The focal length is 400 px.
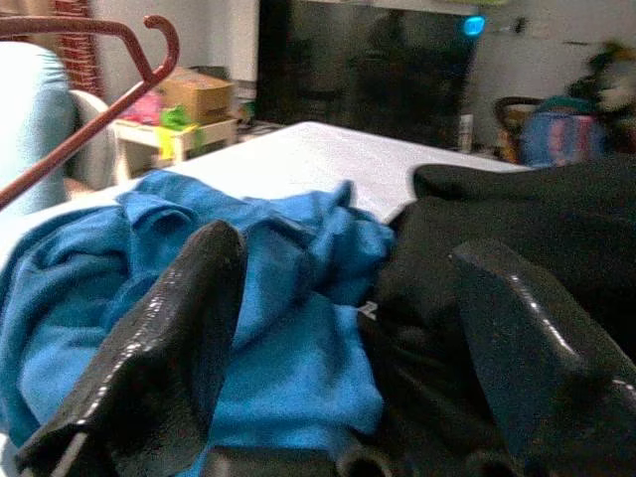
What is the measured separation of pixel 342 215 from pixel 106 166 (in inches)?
27.65

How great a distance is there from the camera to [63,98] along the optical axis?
31.45 inches

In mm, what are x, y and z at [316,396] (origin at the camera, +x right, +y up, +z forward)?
(-1, -66, 164)

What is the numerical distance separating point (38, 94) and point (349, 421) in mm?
892

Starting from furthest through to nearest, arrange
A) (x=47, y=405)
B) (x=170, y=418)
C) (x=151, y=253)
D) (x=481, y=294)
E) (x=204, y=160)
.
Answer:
1. (x=204, y=160)
2. (x=151, y=253)
3. (x=47, y=405)
4. (x=481, y=294)
5. (x=170, y=418)

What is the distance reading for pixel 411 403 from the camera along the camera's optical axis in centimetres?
17.4

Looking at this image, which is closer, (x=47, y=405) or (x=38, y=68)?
(x=47, y=405)

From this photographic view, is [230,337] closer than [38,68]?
Yes

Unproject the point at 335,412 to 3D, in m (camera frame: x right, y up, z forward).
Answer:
(0.007, -0.071, 0.160)

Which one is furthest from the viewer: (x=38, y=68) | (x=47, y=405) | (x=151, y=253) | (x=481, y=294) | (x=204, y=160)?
(x=38, y=68)

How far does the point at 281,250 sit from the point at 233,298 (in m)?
0.113

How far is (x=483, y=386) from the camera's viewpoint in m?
0.084

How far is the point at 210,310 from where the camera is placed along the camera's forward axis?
7.0 cm

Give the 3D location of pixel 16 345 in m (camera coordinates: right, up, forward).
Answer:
(-0.104, -0.039, 0.140)

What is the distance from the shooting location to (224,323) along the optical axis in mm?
80

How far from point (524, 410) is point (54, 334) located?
0.498 feet

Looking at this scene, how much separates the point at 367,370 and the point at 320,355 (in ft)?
0.079

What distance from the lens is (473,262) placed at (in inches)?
3.55

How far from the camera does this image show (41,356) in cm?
13.7

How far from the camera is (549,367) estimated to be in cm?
6.4

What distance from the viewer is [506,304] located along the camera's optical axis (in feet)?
0.251

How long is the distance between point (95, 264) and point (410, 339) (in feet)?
0.463
